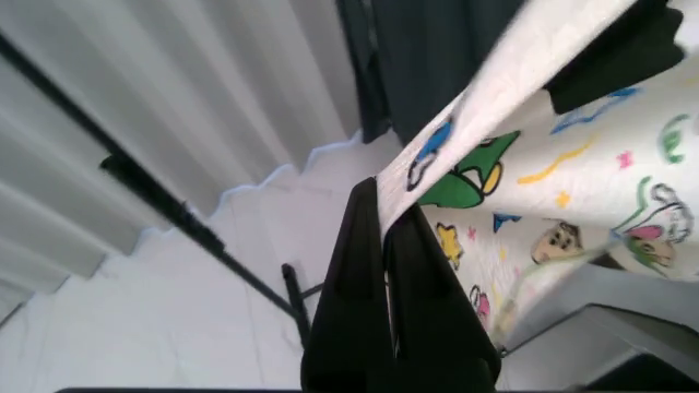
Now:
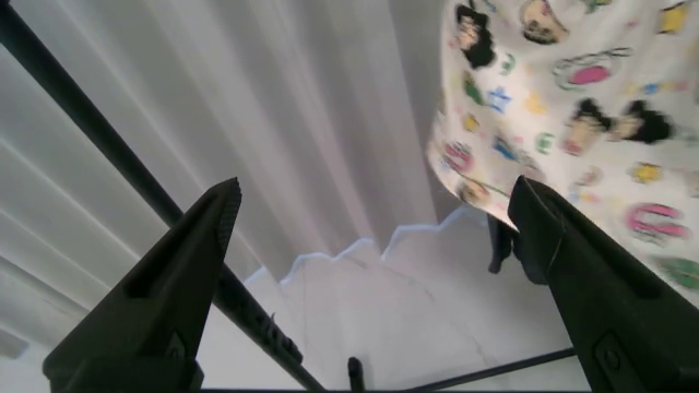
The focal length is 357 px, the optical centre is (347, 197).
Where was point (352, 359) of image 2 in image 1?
[284, 265]
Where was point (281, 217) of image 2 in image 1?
[198, 154]
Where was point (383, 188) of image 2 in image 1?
[291, 111]
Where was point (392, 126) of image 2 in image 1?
[286, 45]
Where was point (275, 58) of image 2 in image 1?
out of view
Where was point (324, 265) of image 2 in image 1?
[250, 195]
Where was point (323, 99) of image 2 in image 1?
[212, 22]
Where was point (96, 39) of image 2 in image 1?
out of view
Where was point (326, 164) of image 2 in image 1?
[230, 92]
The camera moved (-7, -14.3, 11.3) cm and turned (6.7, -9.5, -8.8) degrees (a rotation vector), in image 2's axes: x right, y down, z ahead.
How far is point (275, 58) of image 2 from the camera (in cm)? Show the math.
Same point in image 1: out of view, so can't triangulate
Depth ≈ 89.5 cm
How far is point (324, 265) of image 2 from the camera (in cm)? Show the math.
Same point in image 1: (250, 195)
Lens distortion: small
Without the rotation = (250, 195) rotated by (-6.7, 9.5, 8.8) degrees = (309, 226)
Parallax in y = 226 − 265 = -39 px
Pixels from centre = 226 − 197 = 29 px
Depth = (focal length × move down − pixels from centre × move ahead) ÷ parallax = (357 × (-14.3) − 29 × 11.3) ÷ (-39) = (-5105.1 − 327.7) ÷ (-39) = -5432.8 ÷ (-39) = 139.3 cm
